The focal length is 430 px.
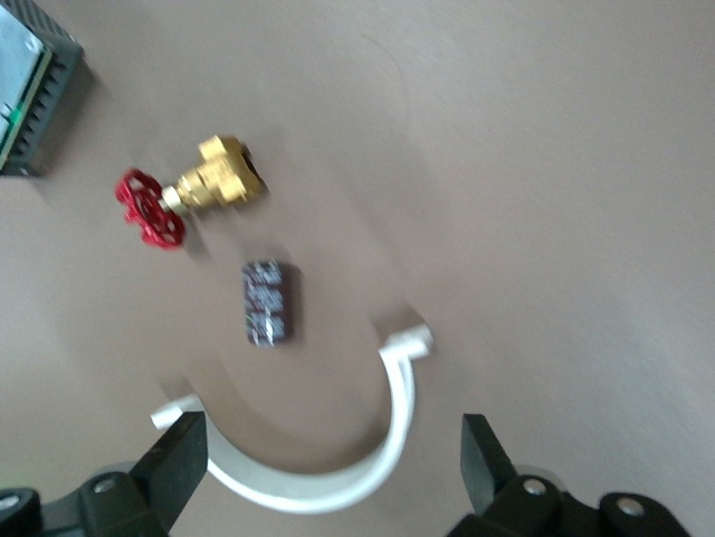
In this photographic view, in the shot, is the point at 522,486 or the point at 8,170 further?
the point at 8,170

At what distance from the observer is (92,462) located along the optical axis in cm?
35.3

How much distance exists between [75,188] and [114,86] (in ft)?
0.254

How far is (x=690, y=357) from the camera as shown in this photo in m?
0.226

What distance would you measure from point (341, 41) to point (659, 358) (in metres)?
0.243

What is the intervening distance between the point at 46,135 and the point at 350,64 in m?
0.215

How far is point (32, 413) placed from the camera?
358mm

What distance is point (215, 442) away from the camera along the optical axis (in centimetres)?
30.3

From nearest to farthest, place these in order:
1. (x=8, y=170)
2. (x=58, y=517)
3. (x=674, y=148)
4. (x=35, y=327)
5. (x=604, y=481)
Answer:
1. (x=58, y=517)
2. (x=674, y=148)
3. (x=604, y=481)
4. (x=8, y=170)
5. (x=35, y=327)

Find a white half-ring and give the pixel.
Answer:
(385, 448)

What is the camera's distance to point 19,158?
283 millimetres

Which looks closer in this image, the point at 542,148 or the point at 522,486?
the point at 522,486

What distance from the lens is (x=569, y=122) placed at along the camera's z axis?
0.713ft

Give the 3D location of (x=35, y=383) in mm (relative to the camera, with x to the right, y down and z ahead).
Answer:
(-266, 90, 350)

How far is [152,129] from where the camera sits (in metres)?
0.276

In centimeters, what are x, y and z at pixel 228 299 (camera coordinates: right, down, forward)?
(-8.8, 1.7, 28.9)

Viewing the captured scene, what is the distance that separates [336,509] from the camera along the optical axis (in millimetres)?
302

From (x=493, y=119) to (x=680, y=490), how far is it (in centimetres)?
23.1
